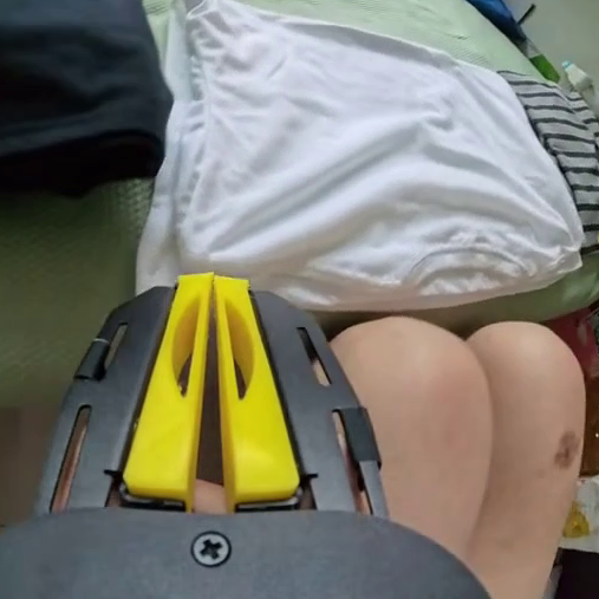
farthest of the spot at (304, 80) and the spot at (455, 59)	spot at (455, 59)
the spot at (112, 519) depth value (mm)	44
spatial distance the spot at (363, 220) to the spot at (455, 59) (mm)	471
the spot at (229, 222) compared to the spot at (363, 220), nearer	spot at (229, 222)
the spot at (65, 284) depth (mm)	179
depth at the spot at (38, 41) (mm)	117
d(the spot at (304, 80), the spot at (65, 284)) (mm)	279
